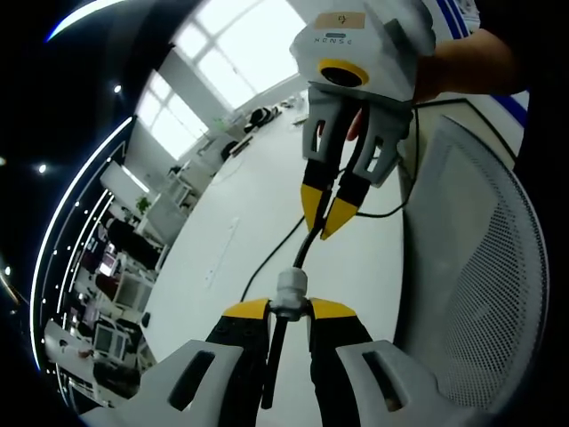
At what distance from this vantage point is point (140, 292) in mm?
1511

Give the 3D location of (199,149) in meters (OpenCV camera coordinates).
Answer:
(-1.491, -1.094, 2.807)

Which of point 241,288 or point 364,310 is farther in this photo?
point 241,288

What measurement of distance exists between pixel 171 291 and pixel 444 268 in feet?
3.18

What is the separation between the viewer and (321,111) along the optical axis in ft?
0.43

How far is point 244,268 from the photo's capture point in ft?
1.74

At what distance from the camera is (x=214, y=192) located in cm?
106.7

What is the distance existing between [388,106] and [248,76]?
8.549ft

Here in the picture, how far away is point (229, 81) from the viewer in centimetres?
203.4

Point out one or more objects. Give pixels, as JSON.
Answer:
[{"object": "white plastic cable gland", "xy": [292, 286]}]

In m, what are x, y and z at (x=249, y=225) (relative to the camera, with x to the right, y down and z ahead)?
(-0.134, 0.039, 0.652)

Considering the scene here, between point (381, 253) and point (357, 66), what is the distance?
13.61 inches

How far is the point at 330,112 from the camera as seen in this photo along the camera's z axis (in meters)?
0.13

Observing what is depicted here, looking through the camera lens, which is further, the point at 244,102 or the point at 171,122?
the point at 171,122

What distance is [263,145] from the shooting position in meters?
1.09

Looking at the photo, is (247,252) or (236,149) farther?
(236,149)

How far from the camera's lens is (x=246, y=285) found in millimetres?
486

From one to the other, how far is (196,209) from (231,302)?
79.1 centimetres
